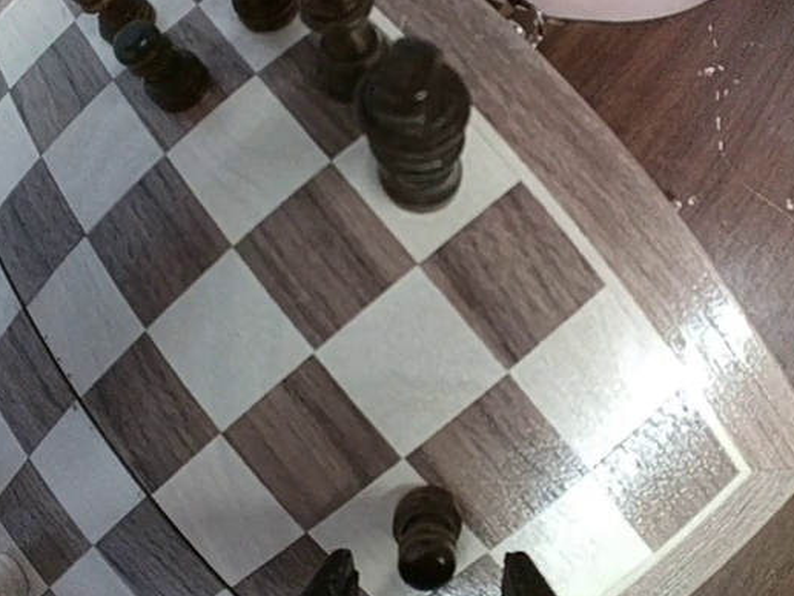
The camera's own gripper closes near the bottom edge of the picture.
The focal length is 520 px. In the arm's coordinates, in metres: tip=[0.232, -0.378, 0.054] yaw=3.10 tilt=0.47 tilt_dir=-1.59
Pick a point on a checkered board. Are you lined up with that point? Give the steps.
Checkered board: at (201, 354)
Spot straight below the gripper: (430, 574)
Error right in the image ≈ -0.053 m
Error up in the image ≈ 0.043 m
Image right, in the arm's axes = (cos(yaw), sin(yaw)) = (cos(3.10), sin(3.10)) = (-0.999, 0.042)
Image up, in the arm's axes = (-sin(yaw), cos(yaw)) = (-0.042, -0.999)
Move = error right × image right + error up × image up = -0.053 × (-0.999, 0.042) + 0.043 × (-0.042, -0.999) = (0.051, -0.045) m
Target = tip + move = (0.232, -0.378) + (0.051, -0.045) = (0.283, -0.423) m
Length of the move = √(0.051² + (-0.045)²) = 0.068 m
Lined up (within 0.02 m)? 0.068 ≥ 0.02, so no
